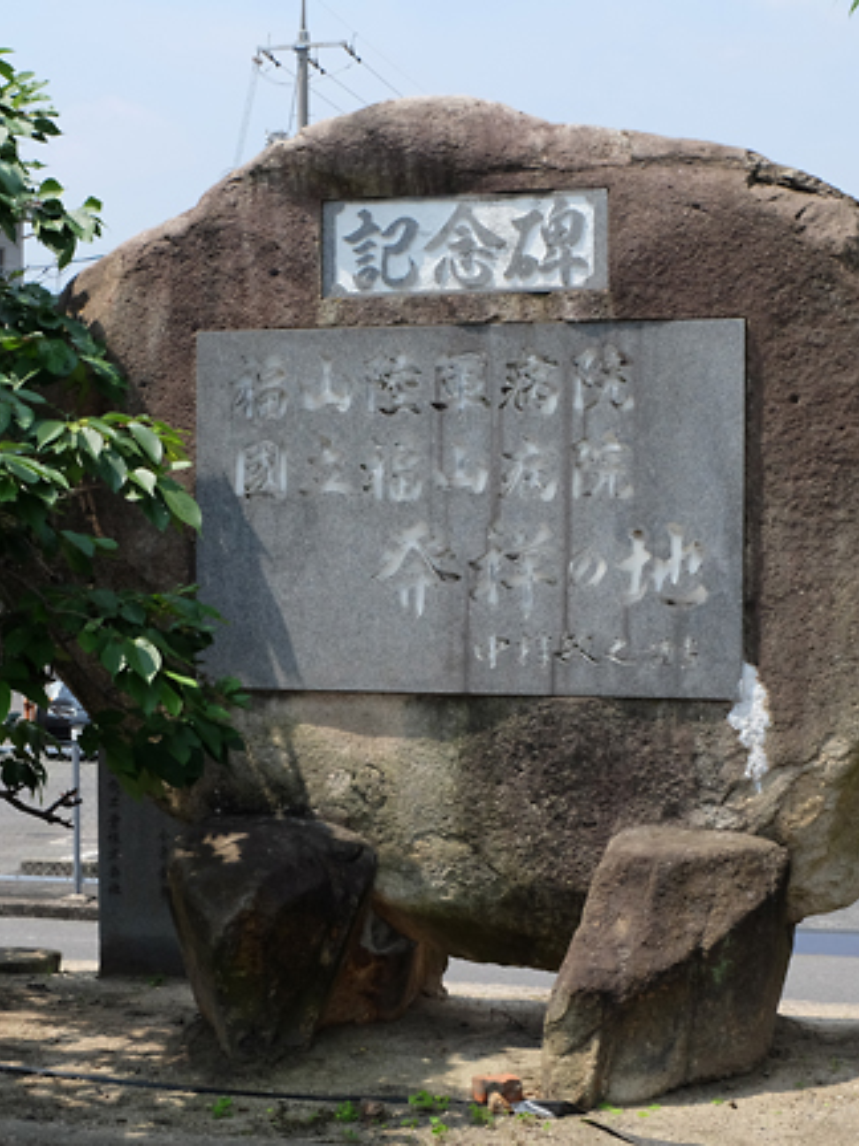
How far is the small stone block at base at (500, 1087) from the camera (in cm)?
534.8
